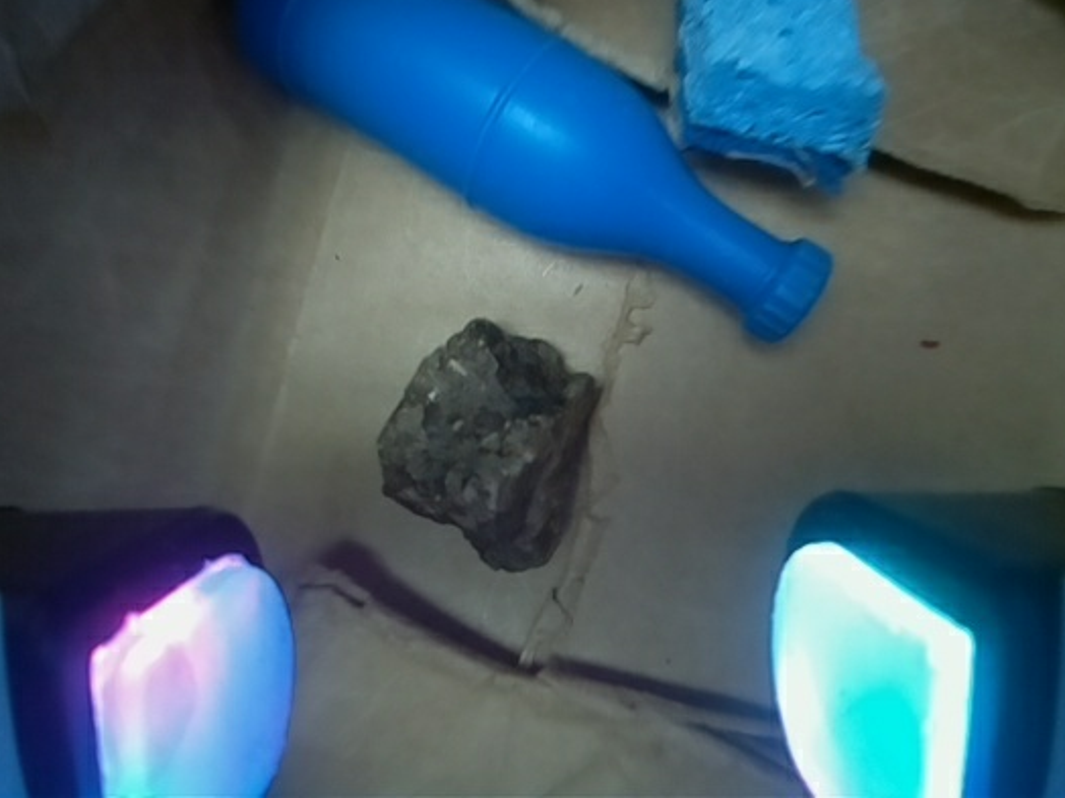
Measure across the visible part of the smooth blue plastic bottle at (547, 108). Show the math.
Physical size: about 3.1 cm
Opposite edges: (485, 212), (583, 50)
Apparent size = sqrt((583 - 485)^2 + (212 - 50)^2) = 189 px
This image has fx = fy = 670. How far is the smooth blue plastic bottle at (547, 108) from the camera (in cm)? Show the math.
Depth = focal length * physical size / apparent size = 670 * 3.1 / 189 = 11.0 cm
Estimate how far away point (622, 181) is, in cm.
10.5
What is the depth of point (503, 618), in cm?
11.8
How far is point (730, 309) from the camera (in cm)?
12.5
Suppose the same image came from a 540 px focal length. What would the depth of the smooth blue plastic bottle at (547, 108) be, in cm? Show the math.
Depth = focal length * physical size / apparent size = 540 * 3.1 / 189 = 8.9 cm
